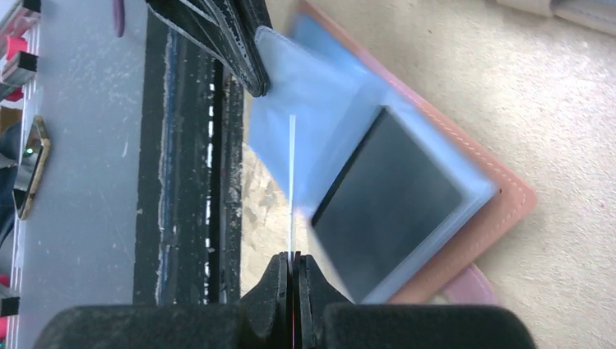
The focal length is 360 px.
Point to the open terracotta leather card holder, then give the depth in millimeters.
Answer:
(511, 197), 153 millimeters

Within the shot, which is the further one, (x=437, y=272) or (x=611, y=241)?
(x=437, y=272)

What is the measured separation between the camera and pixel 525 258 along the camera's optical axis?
149mm

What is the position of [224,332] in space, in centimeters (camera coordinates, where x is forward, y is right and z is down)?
(3.2, -0.8, 1.5)

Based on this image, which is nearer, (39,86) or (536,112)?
(536,112)

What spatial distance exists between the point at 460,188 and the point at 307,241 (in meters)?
0.116

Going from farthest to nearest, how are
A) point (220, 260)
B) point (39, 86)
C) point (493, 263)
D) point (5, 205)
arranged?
point (5, 205), point (39, 86), point (220, 260), point (493, 263)

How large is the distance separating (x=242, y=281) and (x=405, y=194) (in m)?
0.158

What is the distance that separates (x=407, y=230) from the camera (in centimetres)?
14.6

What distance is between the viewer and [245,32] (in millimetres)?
160

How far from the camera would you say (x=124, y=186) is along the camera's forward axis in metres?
0.368

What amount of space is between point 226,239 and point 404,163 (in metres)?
0.175

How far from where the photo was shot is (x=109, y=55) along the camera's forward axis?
0.422 meters

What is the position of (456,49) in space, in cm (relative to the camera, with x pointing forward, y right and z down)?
(17.5, 7.2, -6.0)

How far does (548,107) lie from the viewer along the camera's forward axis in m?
0.149

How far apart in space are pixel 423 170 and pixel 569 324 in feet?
0.273

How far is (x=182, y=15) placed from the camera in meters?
0.182

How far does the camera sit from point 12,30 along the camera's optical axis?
70.1cm
